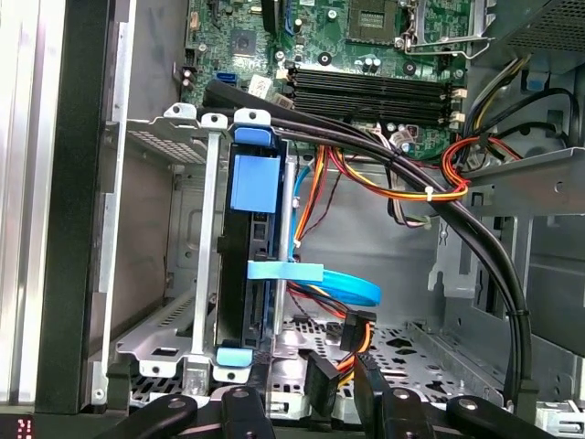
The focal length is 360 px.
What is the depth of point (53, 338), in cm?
15.2
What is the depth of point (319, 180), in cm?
25.5
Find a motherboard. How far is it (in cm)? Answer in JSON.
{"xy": [330, 58], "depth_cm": 31.0}
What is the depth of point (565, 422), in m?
0.172
